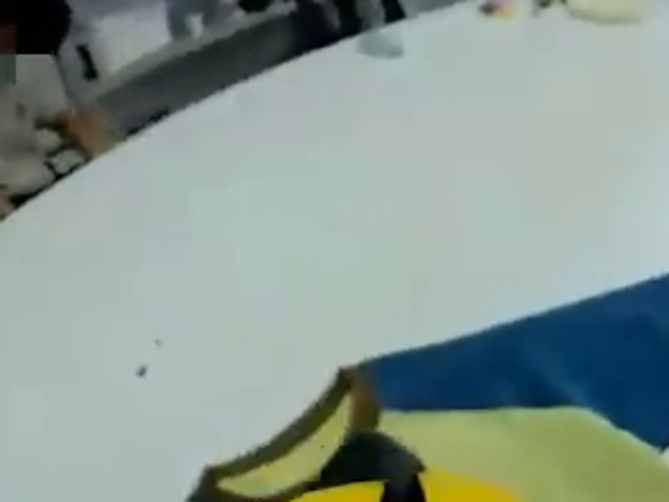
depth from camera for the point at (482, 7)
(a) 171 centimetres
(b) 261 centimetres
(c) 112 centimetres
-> c
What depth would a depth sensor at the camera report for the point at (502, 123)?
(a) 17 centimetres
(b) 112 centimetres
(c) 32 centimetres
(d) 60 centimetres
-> d
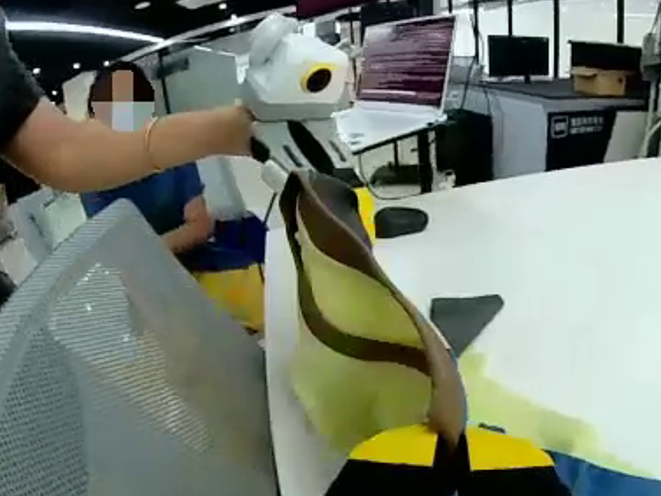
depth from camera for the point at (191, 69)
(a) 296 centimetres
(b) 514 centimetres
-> b
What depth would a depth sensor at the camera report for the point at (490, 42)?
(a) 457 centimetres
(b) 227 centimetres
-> b
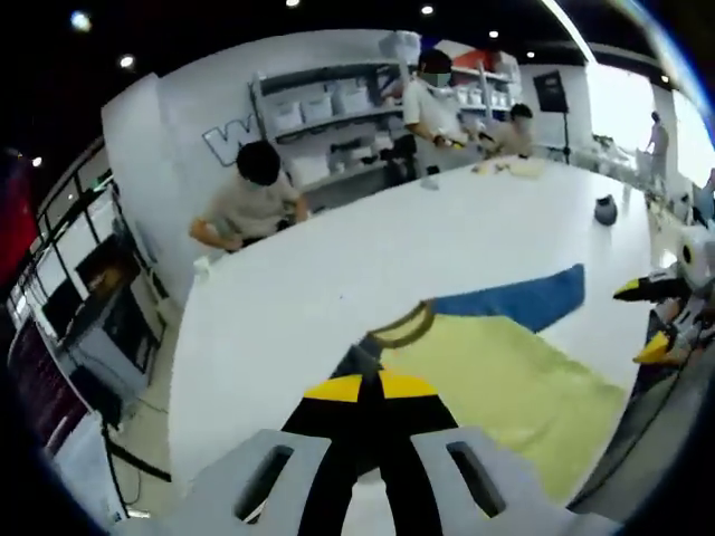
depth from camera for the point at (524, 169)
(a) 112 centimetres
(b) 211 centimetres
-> a
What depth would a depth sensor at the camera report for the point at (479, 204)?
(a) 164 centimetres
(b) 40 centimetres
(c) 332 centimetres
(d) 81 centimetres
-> d
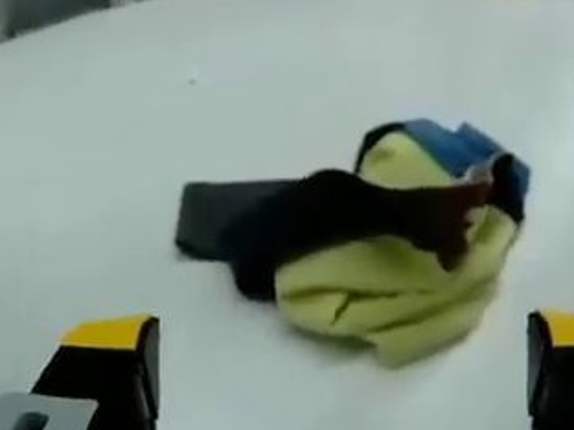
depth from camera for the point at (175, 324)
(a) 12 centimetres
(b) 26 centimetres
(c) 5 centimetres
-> b
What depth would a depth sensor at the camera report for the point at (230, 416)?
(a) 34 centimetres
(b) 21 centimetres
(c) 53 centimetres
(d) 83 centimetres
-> b
